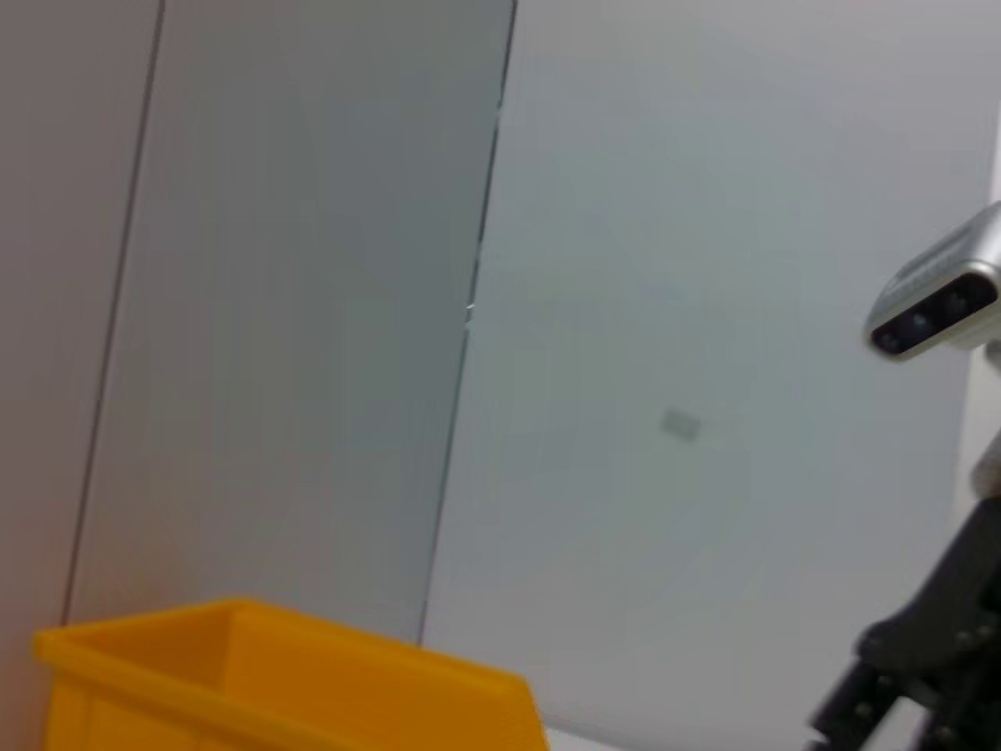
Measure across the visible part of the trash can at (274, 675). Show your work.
Actual span ≈ 21.2 cm
Endpoints: (52, 675), (516, 675)
Apparent span = 516 - 52 = 464 px
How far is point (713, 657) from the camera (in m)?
0.745
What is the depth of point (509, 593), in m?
0.801
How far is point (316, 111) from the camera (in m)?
0.596
